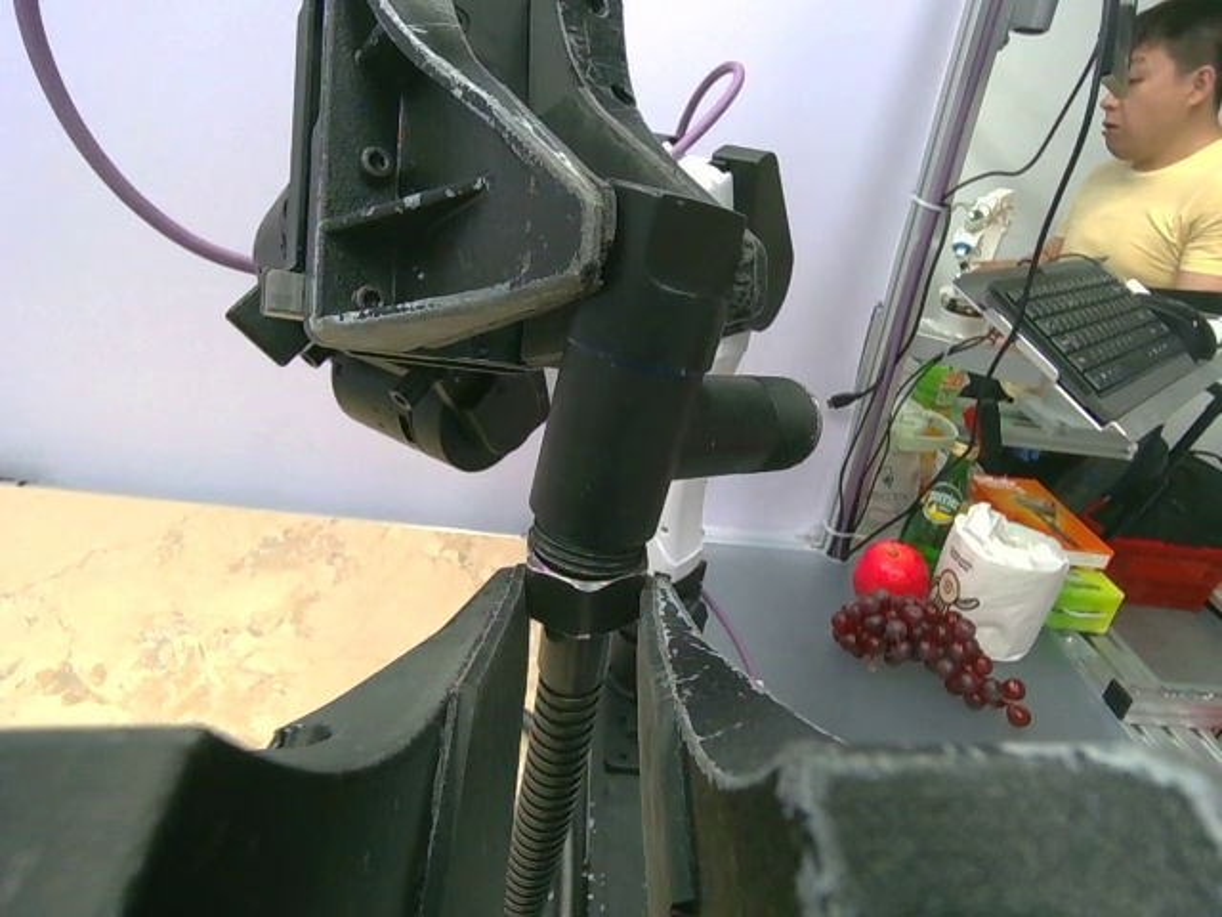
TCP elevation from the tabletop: 39 cm
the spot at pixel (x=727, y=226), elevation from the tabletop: 46 cm
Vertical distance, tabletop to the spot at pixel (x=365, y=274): 44 cm
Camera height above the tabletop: 48 cm
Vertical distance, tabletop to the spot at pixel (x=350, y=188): 45 cm
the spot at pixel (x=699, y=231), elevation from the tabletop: 46 cm
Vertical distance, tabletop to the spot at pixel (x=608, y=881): 0 cm
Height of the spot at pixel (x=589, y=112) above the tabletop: 47 cm
